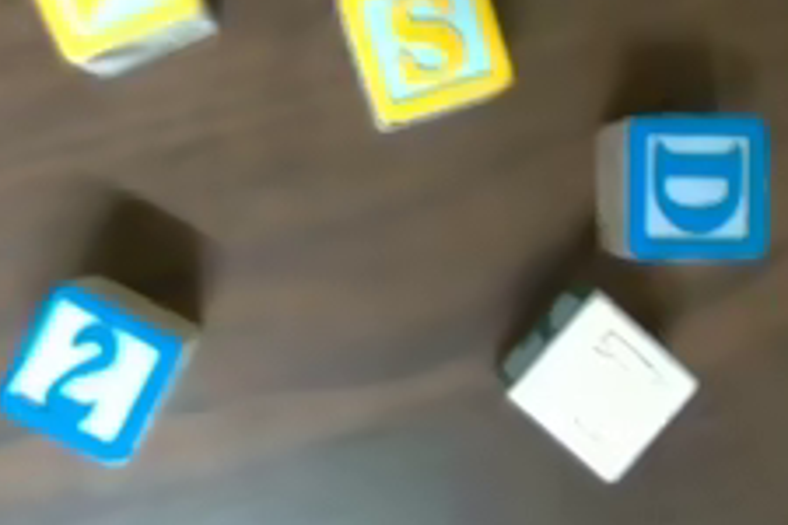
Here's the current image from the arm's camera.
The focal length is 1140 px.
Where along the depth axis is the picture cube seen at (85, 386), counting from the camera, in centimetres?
~24 centimetres
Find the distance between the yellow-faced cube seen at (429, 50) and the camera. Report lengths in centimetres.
~24 centimetres
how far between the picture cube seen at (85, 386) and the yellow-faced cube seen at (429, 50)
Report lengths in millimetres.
~101 millimetres
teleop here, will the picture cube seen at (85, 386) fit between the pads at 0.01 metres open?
no
